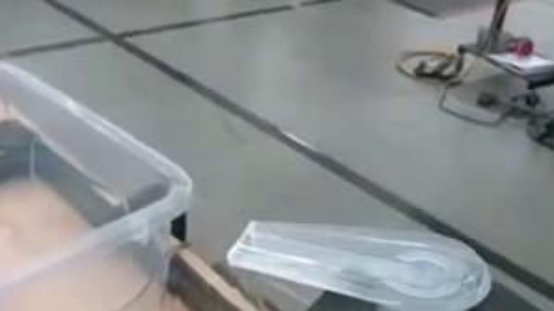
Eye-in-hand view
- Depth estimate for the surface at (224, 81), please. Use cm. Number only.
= 295.0
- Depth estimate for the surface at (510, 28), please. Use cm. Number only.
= 362.9
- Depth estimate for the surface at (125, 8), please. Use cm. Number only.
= 361.1
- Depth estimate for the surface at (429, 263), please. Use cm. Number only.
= 9.7
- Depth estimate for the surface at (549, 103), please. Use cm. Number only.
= 305.9
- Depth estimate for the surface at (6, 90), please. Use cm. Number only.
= 48.9
